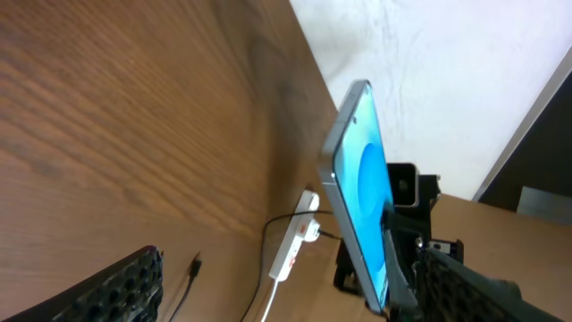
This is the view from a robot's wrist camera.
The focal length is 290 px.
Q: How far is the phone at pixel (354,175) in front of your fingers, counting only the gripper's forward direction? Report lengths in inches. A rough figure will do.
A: 2 inches.
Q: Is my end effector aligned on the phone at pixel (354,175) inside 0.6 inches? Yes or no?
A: No.
